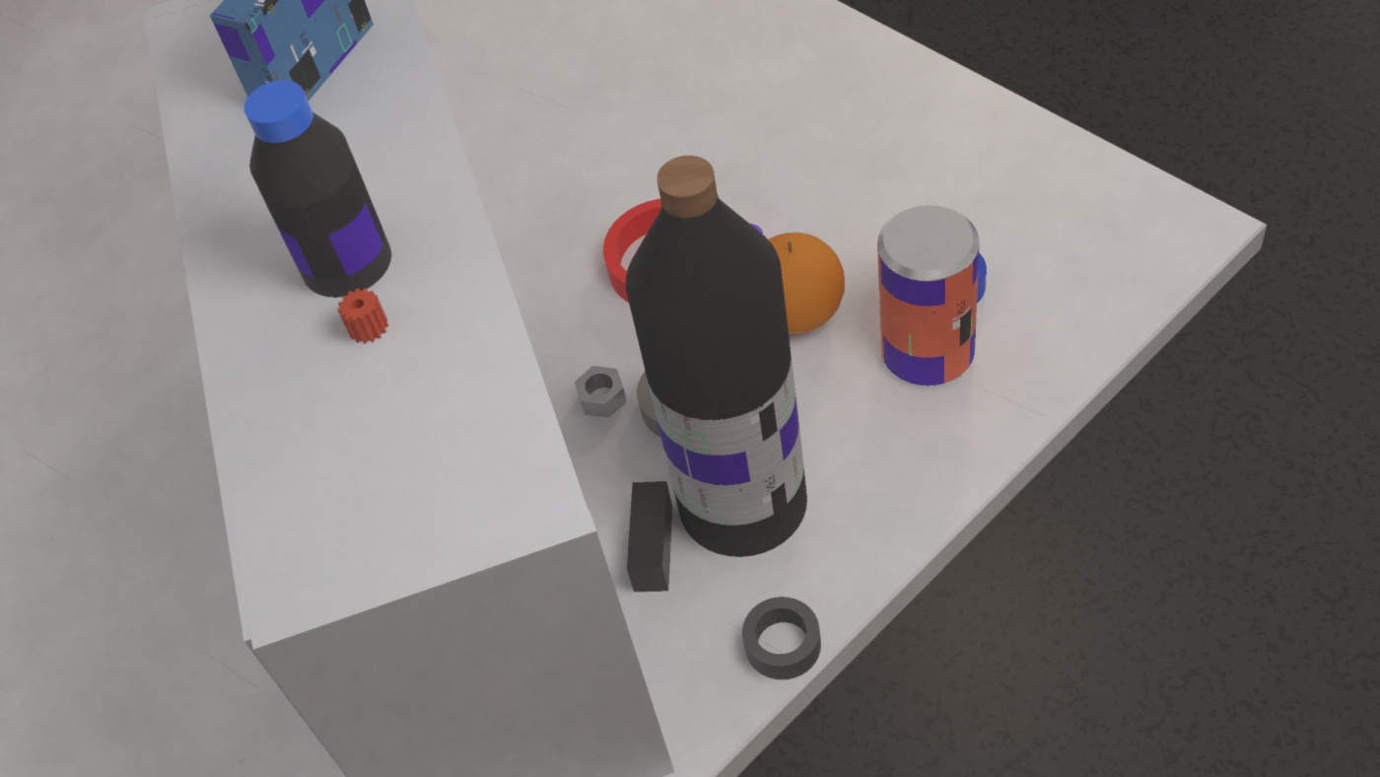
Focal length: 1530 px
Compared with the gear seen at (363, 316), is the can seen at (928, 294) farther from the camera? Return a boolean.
true
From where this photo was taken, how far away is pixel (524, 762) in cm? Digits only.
85.7
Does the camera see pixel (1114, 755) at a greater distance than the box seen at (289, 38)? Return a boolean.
true
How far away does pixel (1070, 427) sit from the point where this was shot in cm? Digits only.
105.5
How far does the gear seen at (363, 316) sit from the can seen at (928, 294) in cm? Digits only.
38.6
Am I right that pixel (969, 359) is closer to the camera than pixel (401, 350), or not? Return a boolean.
false
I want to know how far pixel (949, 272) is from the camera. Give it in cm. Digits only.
98.2
